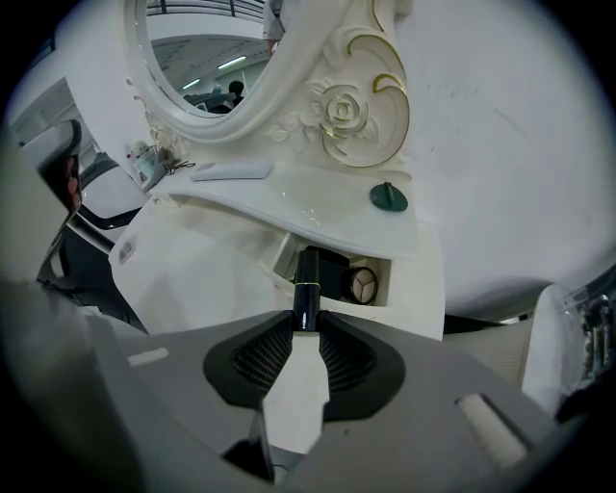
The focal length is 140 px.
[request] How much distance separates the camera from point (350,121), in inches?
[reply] Estimated at 5.6 in.
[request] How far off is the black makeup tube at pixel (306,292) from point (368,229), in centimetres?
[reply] I get 10.5 cm.
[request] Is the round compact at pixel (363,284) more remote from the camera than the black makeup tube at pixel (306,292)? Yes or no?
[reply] yes
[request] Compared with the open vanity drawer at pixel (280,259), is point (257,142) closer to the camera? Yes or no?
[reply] no
